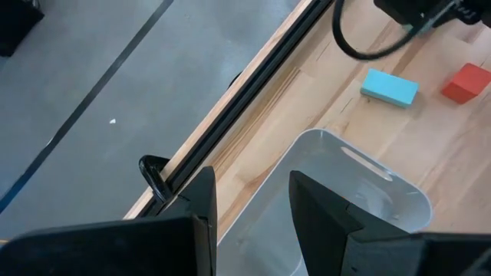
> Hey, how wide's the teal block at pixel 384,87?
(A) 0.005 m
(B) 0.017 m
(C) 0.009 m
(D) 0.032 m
(D)
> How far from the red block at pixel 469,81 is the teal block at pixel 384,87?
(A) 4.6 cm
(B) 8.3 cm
(B)
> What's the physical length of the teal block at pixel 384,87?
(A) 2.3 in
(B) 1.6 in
(A)
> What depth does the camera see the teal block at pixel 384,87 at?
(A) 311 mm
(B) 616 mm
(A)
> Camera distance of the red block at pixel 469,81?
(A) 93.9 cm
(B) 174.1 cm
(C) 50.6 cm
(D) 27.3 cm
(D)
